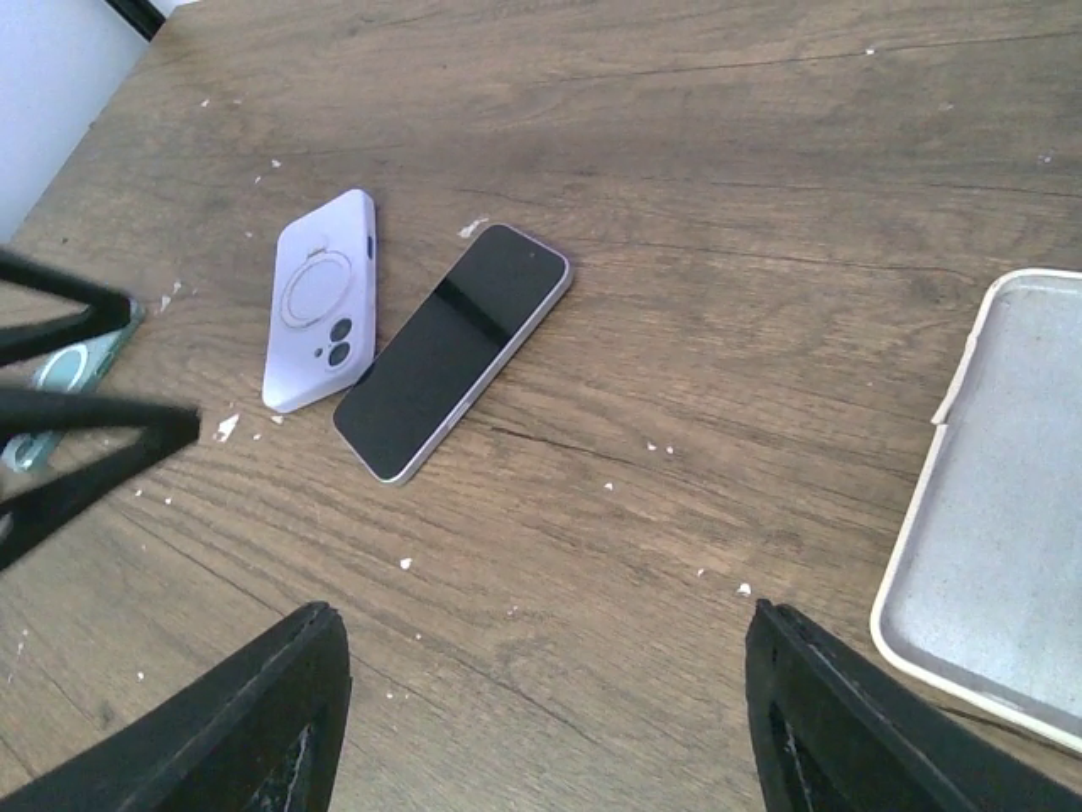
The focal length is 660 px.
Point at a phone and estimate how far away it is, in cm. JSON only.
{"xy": [509, 278], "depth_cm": 34.9}
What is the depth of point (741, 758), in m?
0.222
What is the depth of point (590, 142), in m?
0.379
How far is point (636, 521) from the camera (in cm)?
27.3
